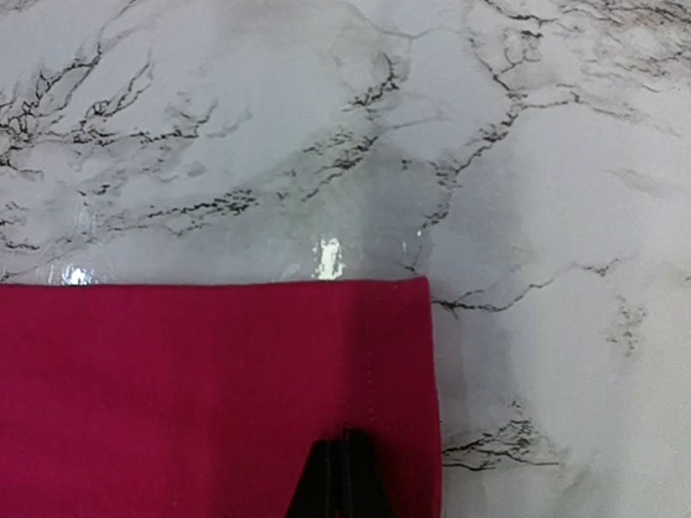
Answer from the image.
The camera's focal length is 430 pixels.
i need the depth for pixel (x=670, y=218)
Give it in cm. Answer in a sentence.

The camera is 10.1 cm from pixel (x=670, y=218).

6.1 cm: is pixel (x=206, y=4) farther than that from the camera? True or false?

True

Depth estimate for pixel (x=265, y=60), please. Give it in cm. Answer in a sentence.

Pixel (x=265, y=60) sits about 11.5 cm away.

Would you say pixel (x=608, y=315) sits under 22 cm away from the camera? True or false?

True

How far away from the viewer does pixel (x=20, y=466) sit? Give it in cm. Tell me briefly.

About 10.1 cm.

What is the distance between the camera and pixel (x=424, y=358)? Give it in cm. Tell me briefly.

Looks like 10.2 cm.

